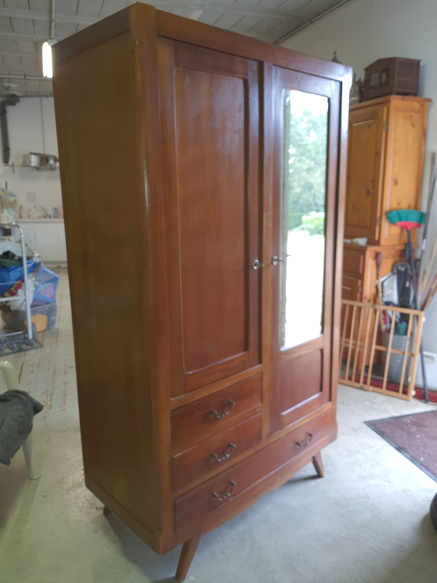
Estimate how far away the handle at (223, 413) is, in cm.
162.0
